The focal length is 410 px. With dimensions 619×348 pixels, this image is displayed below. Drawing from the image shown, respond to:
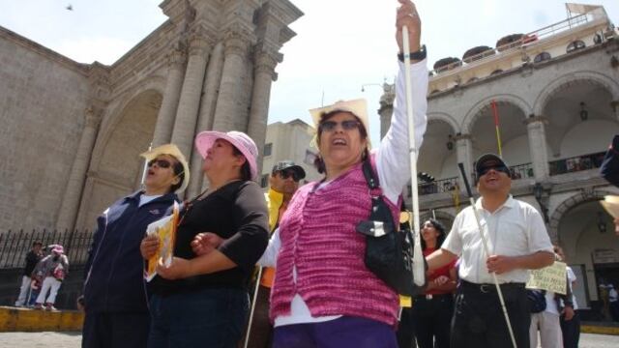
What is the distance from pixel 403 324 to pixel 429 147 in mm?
21503

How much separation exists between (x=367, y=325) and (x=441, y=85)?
23522 millimetres

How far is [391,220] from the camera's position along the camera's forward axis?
5.21ft

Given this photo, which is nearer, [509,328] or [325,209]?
[325,209]

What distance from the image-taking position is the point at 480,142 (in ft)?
75.1

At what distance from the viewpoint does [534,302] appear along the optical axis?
4117mm

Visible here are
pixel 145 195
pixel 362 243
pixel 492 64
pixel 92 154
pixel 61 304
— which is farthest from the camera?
pixel 492 64

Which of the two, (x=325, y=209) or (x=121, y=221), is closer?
(x=325, y=209)

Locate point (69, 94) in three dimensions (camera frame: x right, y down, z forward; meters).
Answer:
(-10.93, -3.63, 18.47)

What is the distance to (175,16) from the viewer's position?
47.1ft

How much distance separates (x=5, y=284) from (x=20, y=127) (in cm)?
816

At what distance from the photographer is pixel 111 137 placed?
18.7m

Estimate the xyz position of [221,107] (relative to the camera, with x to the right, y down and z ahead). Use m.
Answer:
(-2.53, -1.90, 11.62)

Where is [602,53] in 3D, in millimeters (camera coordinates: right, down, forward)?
(12058, -4963, 16734)

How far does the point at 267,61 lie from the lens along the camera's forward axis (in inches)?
504

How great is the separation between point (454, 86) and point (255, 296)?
20841 mm

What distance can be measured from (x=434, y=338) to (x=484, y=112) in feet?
58.6

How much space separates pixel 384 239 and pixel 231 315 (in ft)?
3.07

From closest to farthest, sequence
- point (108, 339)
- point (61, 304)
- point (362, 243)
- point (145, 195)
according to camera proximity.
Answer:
point (362, 243), point (108, 339), point (145, 195), point (61, 304)

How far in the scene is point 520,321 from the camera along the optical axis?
8.67 ft

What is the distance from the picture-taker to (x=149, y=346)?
2049 mm

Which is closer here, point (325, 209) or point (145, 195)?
point (325, 209)

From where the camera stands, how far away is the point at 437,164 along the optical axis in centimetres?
2431
